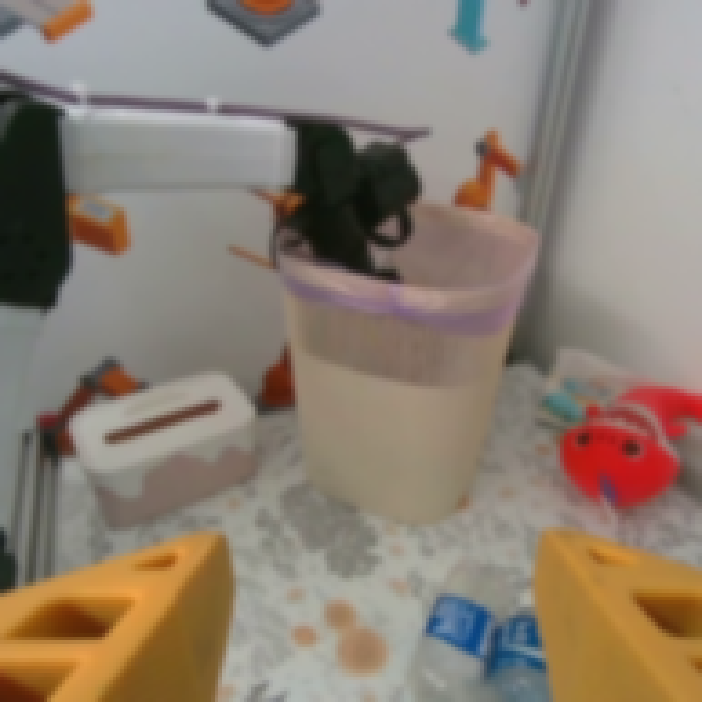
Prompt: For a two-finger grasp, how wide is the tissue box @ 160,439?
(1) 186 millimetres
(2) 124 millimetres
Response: (1) 186 millimetres

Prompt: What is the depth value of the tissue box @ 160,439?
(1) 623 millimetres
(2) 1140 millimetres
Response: (1) 623 millimetres

